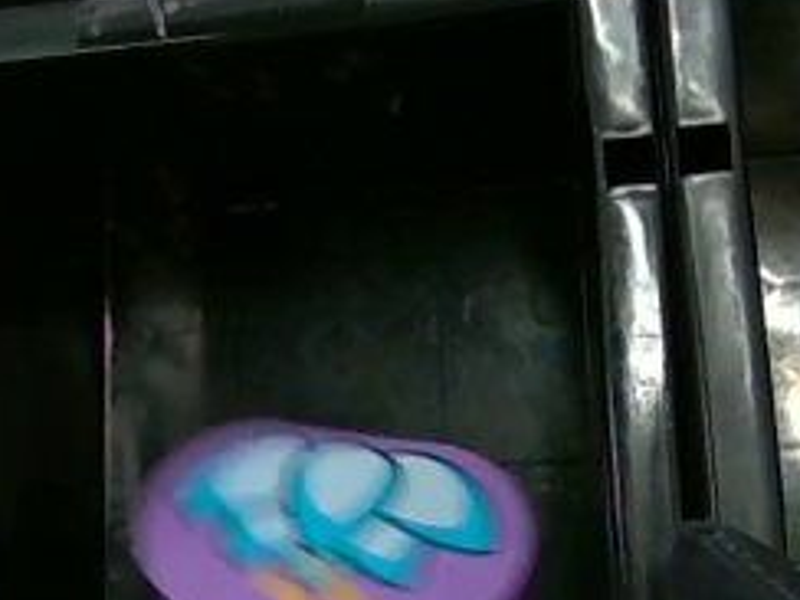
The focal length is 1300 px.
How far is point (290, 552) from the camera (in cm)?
20.1
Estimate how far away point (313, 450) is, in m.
0.210
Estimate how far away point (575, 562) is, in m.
0.240
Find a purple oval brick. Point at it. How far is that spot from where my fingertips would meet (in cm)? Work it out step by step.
Where the fingertips would meet: at (320, 550), depth ≈ 14.9 cm
Purple oval brick: at (342, 578), depth ≈ 19.8 cm
Forward = object depth - fingertip depth = 19.8 - 14.9 = 4.9 cm
Right of the fingertips ≈ 0.3 cm
Down from the fingertips ≈ 1.1 cm
Straight-line distance = sqrt(forward^2 + right^2 + down^2) = sqrt(4.9^2 + 0.3^2 + 1.1^2) = 5.0 cm
